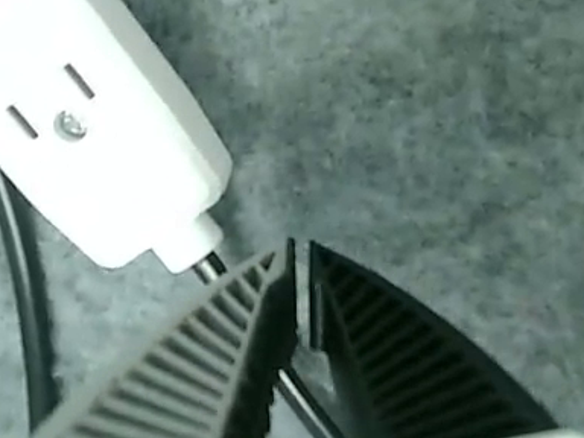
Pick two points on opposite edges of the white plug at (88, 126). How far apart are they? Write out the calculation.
True size ≈ 3.2 cm
Edge pixels: (15, 183), (168, 64)
Size in pixels = √((168 − 15)² + (183 − 64)²) = 194 px
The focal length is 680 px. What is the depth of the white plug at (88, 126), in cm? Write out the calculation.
Distance from the camera = focal length × true size / size in pixels = 680 × 3.2 / 194 = 11.2 cm
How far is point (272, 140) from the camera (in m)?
0.134
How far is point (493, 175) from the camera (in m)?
0.131
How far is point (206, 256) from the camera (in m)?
0.127
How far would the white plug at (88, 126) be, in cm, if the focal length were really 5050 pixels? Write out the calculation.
Distance from the camera = focal length × true size / size in pixels = 5050 × 3.2 / 194 = 83.3 cm
